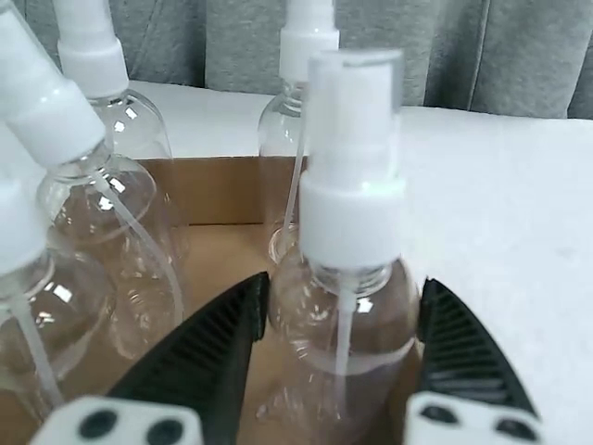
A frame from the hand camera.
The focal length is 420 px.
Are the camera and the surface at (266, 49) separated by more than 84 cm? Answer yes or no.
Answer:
No
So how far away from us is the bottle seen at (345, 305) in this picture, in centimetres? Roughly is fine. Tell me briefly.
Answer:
Measured from the camera, the bottle seen at (345, 305) is 12 cm away.
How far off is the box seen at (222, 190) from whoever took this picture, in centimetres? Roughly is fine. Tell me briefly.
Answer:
The camera sees the box seen at (222, 190) at a depth of 24 cm.
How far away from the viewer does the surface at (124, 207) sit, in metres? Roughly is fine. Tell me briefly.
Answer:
The estimated depth of the surface at (124, 207) from the camera is 0.15 m.
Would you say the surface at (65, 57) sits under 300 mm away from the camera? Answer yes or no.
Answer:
Yes
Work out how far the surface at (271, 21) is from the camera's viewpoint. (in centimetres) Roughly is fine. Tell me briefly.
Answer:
From where the picture was taken, the surface at (271, 21) is about 33 cm away.
